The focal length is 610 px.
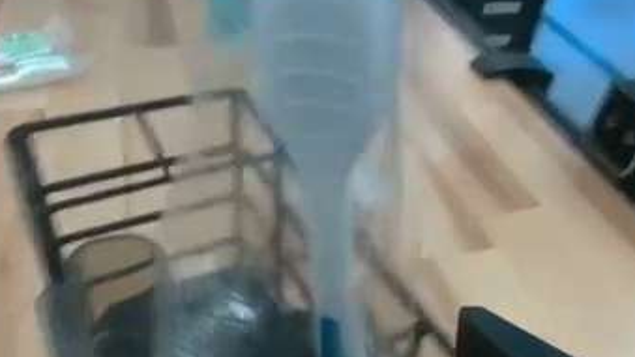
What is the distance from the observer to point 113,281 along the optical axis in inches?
5.76

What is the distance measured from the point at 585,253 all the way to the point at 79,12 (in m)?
0.42

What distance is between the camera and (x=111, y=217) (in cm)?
30.3

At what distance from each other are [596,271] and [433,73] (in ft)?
0.70

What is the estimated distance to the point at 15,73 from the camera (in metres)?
0.40

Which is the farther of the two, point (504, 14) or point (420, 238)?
point (504, 14)

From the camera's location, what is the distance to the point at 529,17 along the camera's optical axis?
763 mm

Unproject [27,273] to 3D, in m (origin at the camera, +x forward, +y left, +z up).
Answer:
(0.271, 0.129, -0.043)

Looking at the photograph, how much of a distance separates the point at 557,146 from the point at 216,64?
0.793 ft

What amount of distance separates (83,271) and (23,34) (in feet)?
1.09

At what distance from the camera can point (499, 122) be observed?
1.327 feet

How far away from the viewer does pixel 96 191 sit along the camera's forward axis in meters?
0.32

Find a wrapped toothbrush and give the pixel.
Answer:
[324,128]

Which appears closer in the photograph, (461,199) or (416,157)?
(461,199)

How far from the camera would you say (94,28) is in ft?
1.58

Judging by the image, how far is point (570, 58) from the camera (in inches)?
96.59

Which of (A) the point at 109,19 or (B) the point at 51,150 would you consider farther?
(A) the point at 109,19

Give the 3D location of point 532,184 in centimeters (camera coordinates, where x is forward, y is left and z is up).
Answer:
(35.0, -12.6, -0.4)
